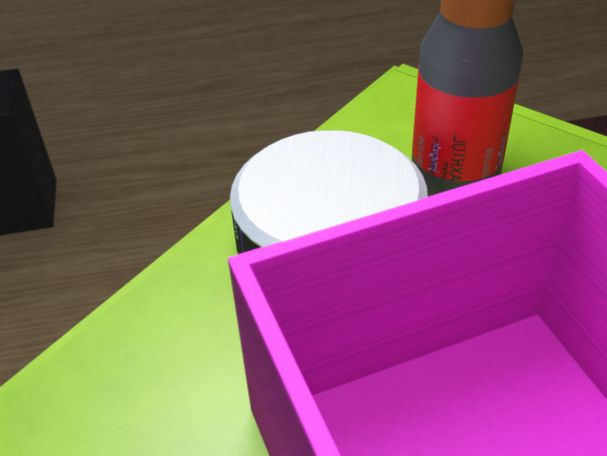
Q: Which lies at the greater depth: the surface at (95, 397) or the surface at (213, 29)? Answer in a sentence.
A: The surface at (213, 29) is further.
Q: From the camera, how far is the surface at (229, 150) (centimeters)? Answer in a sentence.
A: The camera is 221 cm from the surface at (229, 150).
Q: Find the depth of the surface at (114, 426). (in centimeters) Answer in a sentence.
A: Its depth is about 28 cm.
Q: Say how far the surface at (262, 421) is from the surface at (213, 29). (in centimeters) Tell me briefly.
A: 260 cm
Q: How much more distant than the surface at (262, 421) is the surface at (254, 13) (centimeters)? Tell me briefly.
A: 253 cm farther.
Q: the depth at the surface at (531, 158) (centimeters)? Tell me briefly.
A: 39 cm.
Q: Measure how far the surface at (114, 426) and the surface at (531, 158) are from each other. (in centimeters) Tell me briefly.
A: About 24 cm.
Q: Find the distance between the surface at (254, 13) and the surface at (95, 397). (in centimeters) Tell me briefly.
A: Around 265 cm.
